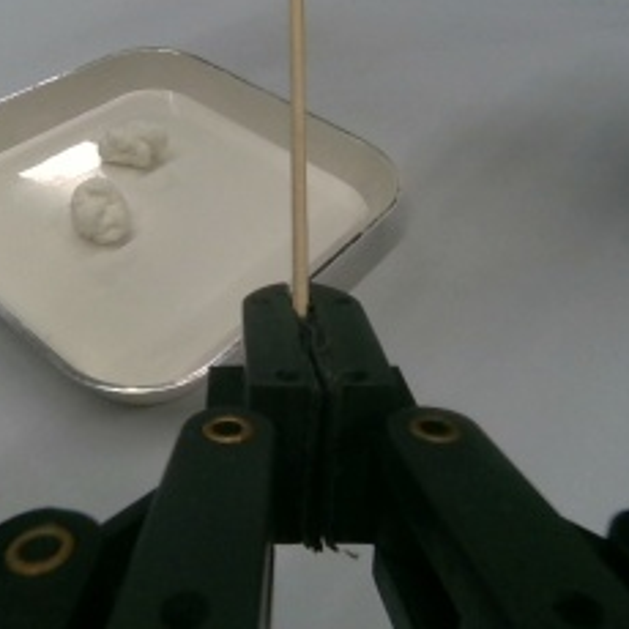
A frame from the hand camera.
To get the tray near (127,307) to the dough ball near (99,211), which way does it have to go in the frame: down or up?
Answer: Up.
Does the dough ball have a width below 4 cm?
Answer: Yes.
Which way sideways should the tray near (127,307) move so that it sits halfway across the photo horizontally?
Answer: Right.
